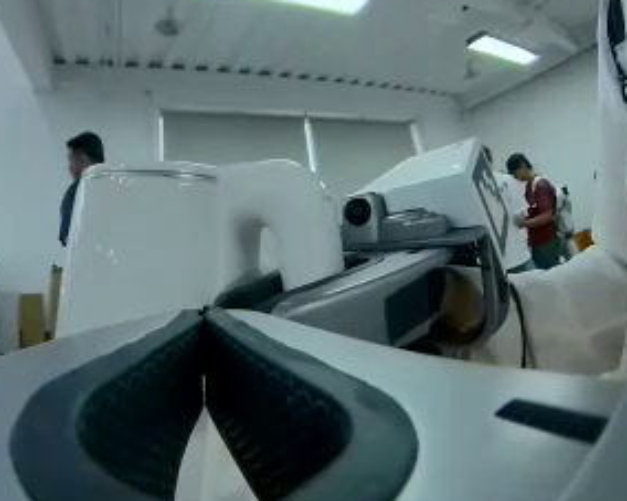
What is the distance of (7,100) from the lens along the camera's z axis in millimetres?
1943

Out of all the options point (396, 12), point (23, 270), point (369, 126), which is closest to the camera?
point (23, 270)

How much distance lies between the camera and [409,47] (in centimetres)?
333.1

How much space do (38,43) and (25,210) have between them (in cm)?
149.7

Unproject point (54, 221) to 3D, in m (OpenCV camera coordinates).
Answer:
(-2.195, -0.121, 2.330)

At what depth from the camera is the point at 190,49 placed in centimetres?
259.9

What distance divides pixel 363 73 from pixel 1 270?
4395 millimetres

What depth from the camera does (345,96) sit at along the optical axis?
4.054 m

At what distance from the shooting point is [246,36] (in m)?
2.577

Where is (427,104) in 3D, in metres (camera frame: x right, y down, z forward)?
(1.808, -2.046, 4.882)

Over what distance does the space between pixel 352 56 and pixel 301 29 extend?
0.849 meters

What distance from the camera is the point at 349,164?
4.254m

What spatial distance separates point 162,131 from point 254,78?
4.083 feet

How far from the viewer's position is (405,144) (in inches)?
188.74

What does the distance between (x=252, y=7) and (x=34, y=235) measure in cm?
275.7

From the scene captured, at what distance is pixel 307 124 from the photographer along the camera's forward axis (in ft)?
12.809

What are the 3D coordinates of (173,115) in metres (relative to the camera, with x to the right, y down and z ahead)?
(-1.384, -1.349, 2.999)

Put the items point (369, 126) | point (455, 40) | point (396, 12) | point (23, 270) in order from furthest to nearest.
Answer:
point (369, 126)
point (455, 40)
point (396, 12)
point (23, 270)

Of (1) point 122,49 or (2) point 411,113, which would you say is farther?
(2) point 411,113

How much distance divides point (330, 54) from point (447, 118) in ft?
8.994

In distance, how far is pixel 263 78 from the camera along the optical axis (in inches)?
135.01

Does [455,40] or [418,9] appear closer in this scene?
[418,9]

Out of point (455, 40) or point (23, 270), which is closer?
point (23, 270)
